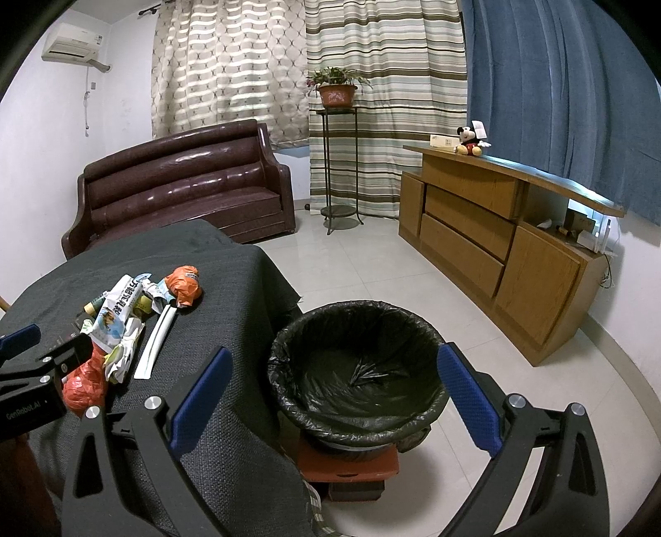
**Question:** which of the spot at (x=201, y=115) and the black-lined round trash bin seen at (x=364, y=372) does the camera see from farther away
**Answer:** The spot at (x=201, y=115).

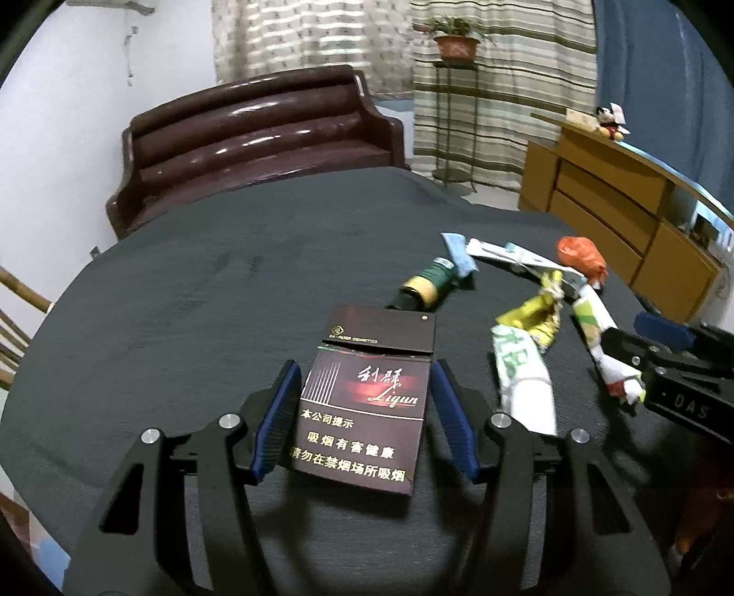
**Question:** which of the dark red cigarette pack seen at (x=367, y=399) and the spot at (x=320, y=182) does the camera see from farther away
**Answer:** The spot at (x=320, y=182).

